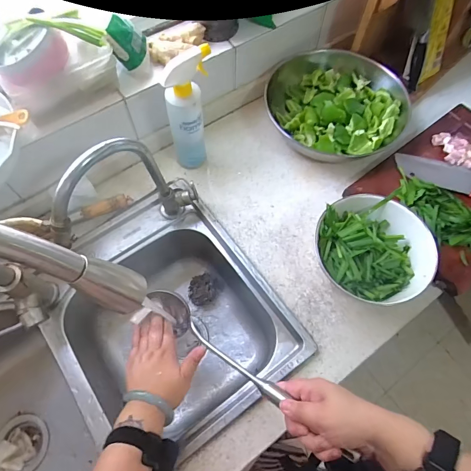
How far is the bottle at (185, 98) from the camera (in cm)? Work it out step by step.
Edge pixels: (192, 47), (186, 168)
True size ≈ 22.8 cm
Size in pixels = √((192 − 186)² + (168 − 47)²) = 121 px
Focal length ≈ 340 px
Depth = focal length × true size / size in pixels = 340 × 22.8 / 121 = 64.1 cm
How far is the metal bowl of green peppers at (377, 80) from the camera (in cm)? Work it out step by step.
Edge pixels: (265, 106), (410, 106)
True size ≈ 32.1 cm
Size in pixels = 410 − 265 = 145 px
Depth = focal length × true size / size in pixels = 340 × 32.1 / 145 = 75.3 cm
